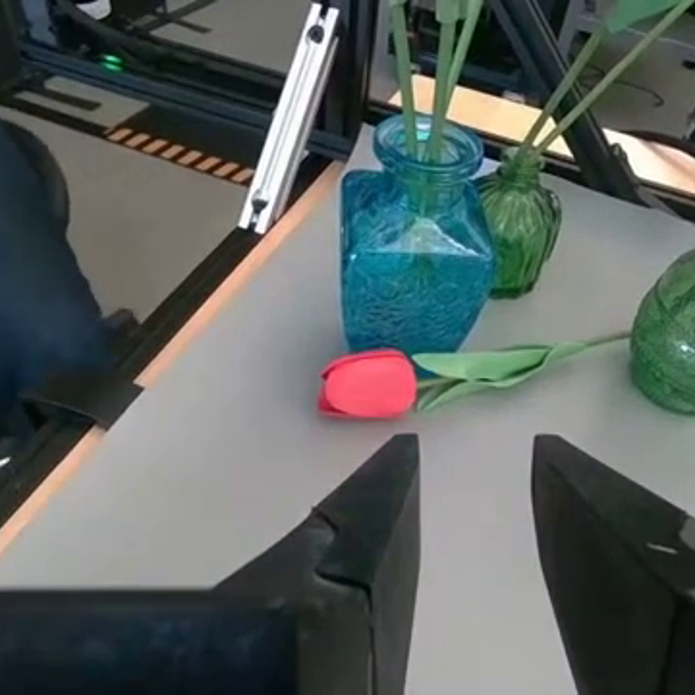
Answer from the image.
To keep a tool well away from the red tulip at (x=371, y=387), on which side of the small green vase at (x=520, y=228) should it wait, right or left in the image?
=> right
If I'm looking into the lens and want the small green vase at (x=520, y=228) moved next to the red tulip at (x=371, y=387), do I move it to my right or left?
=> right
